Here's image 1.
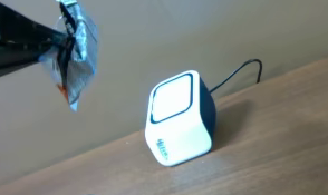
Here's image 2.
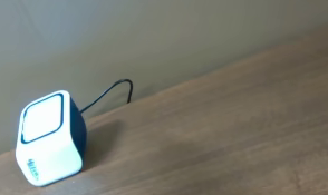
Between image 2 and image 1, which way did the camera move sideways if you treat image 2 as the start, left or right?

Left

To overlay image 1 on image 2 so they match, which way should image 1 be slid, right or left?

Left

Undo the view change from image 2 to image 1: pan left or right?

Right

